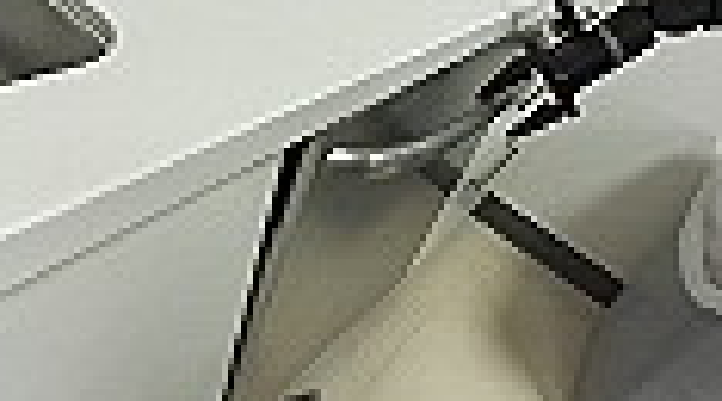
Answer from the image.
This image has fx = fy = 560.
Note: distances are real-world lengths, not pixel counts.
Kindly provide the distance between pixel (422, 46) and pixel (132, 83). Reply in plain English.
The real-world distance between pixel (422, 46) and pixel (132, 83) is approximately 27.3 centimetres.
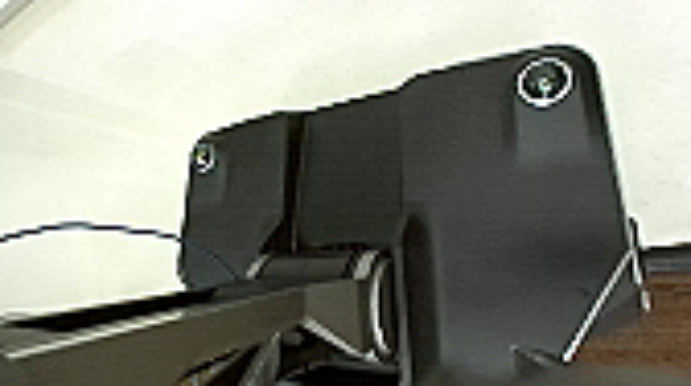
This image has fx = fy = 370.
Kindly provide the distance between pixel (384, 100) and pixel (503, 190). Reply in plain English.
The real-world distance between pixel (384, 100) and pixel (503, 190) is approximately 23.6 centimetres.
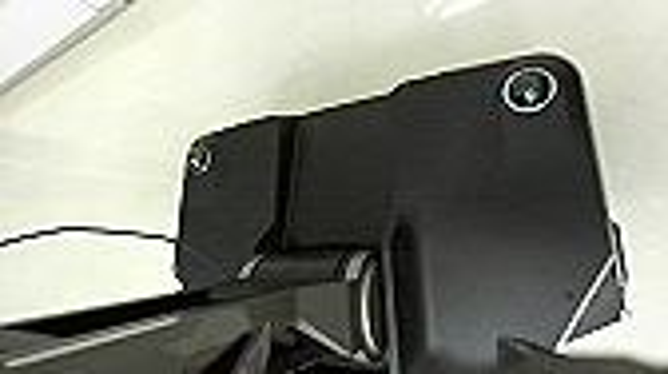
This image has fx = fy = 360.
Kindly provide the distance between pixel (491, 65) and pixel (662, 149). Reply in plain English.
The real-world distance between pixel (491, 65) and pixel (662, 149) is approximately 35.7 centimetres.
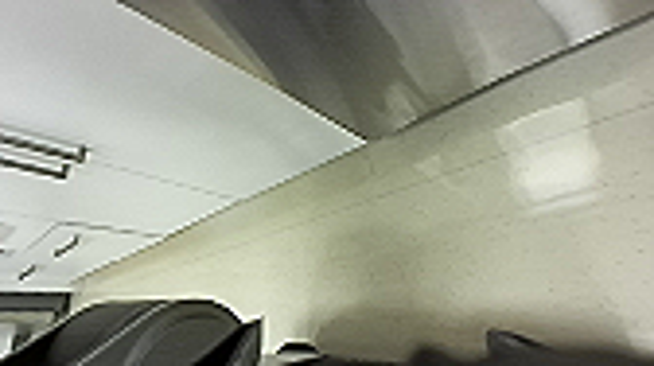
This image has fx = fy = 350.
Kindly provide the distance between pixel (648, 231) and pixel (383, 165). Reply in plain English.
The real-world distance between pixel (648, 231) and pixel (383, 165) is approximately 49.9 centimetres.
